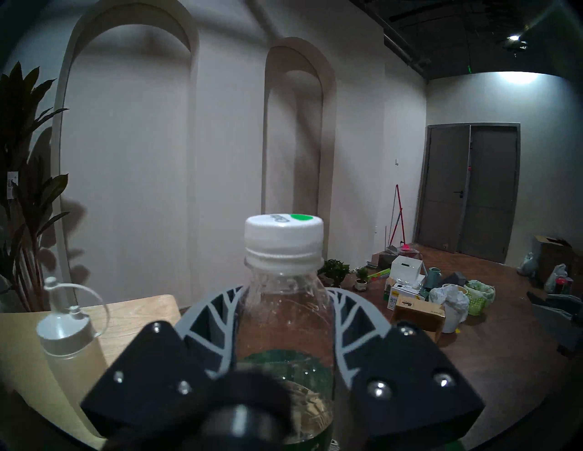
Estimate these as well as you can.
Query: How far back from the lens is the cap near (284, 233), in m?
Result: 0.085 m
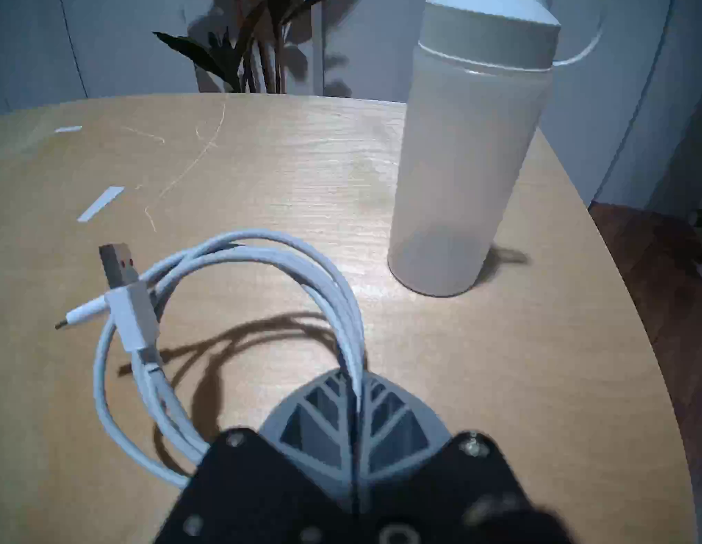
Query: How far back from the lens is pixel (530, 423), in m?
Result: 0.127 m
